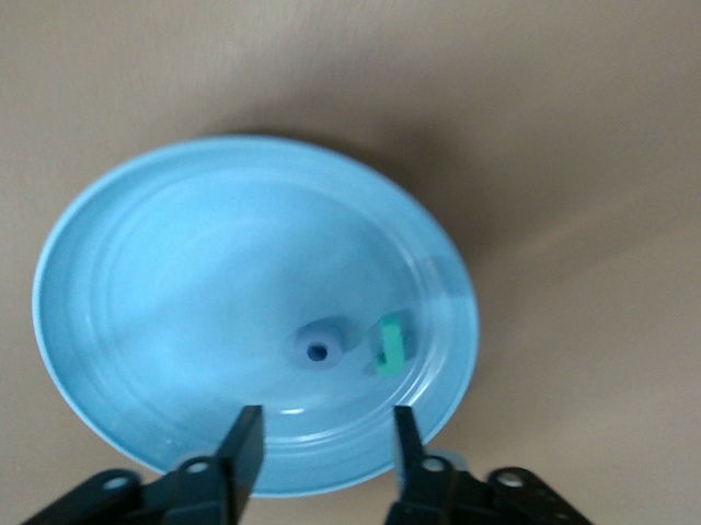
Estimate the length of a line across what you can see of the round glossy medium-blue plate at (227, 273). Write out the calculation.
Actual size ≈ 18.8 cm
Edge pixels: (40, 261), (473, 365)
Apparent size = √((473 - 40)² + (365 - 261)²) = 445 px
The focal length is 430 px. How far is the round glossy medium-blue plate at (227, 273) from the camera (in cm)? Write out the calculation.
Distance = focal length × actual size / apparent size = 430 × 18.8 / 445 = 18.2 cm
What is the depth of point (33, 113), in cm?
16.7
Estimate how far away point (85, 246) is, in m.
0.177
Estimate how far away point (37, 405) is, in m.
0.233
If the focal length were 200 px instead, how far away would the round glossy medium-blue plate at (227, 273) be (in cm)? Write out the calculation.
Distance = focal length × actual size / apparent size = 200 × 18.8 / 445 = 8.4 cm
